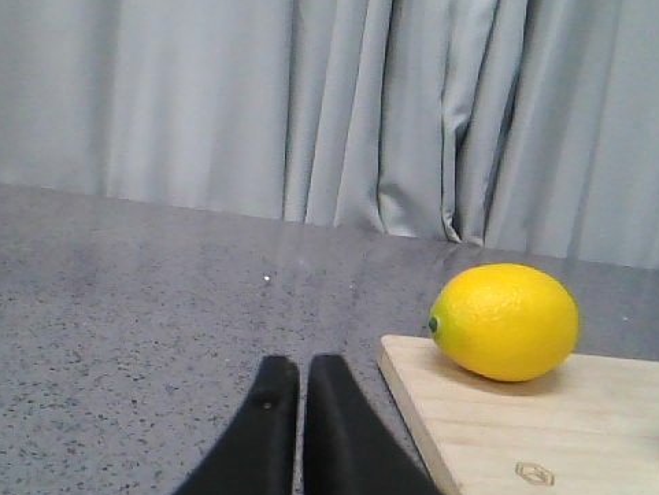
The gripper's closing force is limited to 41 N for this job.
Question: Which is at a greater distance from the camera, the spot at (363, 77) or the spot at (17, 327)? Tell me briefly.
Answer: The spot at (363, 77) is further away.

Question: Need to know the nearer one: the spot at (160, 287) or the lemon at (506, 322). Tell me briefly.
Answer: The lemon at (506, 322) is closest.

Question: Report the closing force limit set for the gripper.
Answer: 41 N

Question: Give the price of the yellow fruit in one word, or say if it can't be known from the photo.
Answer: Unknown

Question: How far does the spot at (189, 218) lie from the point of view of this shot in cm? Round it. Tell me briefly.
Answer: 71 cm or so.

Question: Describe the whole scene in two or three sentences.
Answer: A yellow lemon-like fruit sits on a pale wooden board on a dark, speckled surface. Light grey curtains hang in the background. The dark tips of a gripper reach in from the bottom edge of the photo.

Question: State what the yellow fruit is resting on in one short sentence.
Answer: It is resting on a pale wooden board.

